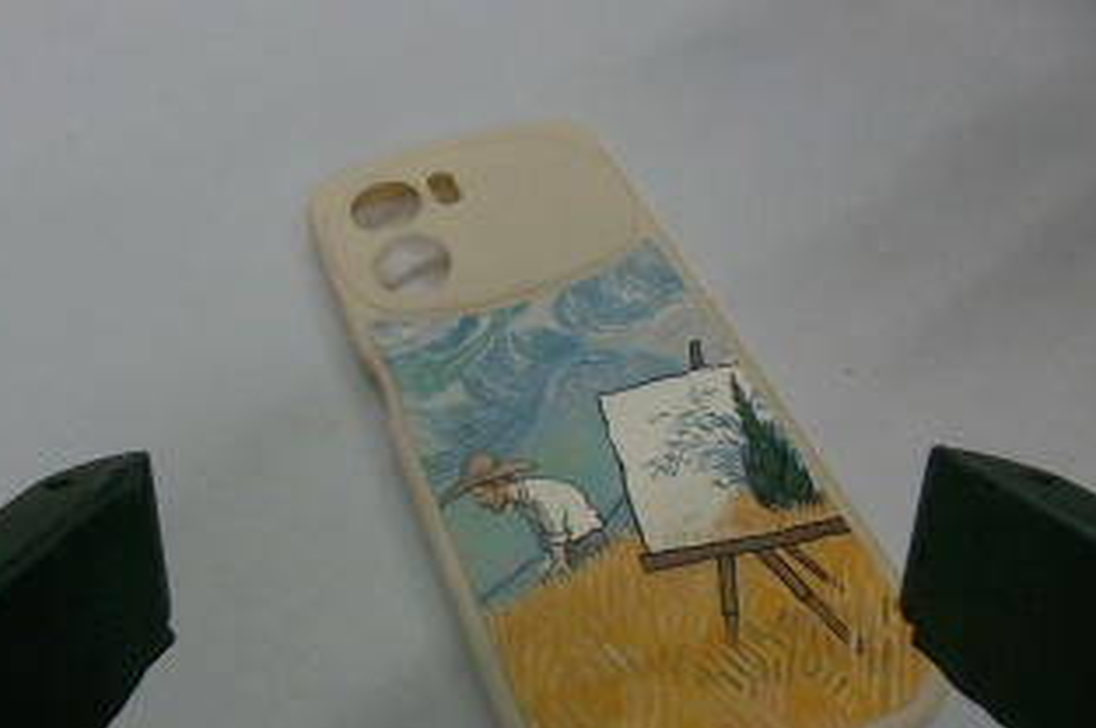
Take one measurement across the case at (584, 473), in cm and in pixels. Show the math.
Physical span ≈ 8.1 cm
Endpoints: (431, 545), (767, 389)
Span in the image = sqrt((767 - 431)^2 + (545 - 389)^2) = 370 px
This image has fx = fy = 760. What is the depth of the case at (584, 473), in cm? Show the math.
Distance = focal length * physical span / span in the image = 760 * 8.1 / 370 = 16.6 cm
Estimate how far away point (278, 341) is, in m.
0.18
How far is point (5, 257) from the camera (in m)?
0.20
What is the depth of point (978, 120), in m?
0.23
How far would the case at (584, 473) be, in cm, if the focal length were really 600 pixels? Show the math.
Distance = focal length * physical span / span in the image = 600 * 8.1 / 370 = 13.1 cm
